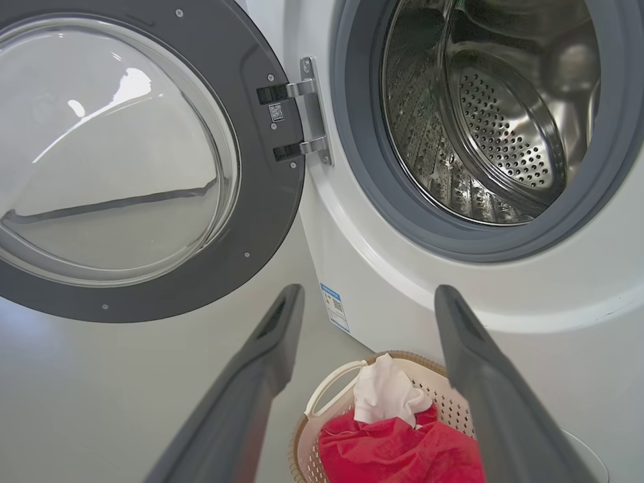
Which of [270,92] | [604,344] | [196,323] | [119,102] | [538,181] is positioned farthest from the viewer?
[196,323]

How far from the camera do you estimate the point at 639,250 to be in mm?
212

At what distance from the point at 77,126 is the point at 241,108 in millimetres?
166

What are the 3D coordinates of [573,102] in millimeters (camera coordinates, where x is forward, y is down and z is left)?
(433, -204, -366)

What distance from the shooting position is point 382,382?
436 millimetres

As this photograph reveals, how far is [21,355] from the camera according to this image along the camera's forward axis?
0.840 meters

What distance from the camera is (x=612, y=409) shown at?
0.262 metres

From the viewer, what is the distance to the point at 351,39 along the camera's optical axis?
0.352 m

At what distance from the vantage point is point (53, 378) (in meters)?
0.747

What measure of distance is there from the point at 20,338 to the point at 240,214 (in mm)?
851

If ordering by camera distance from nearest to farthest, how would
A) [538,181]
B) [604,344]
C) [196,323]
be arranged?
1. [604,344]
2. [538,181]
3. [196,323]

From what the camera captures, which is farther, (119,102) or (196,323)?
(196,323)

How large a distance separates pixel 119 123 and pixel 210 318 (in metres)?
0.572

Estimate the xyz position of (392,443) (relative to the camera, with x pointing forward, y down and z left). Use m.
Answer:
(0.344, 0.219, -0.075)

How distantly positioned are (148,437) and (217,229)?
397mm

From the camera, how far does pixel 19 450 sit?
0.597 metres

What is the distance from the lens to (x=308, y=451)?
15.79 inches

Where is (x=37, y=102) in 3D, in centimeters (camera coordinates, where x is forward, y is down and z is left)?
(33.7, -13.7, 27.8)

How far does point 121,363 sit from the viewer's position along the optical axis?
751 millimetres

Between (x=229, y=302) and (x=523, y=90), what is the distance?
2.578 feet

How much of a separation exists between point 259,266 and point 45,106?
0.300 meters

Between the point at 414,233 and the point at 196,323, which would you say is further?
the point at 196,323

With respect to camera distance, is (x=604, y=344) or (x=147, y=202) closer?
(x=604, y=344)
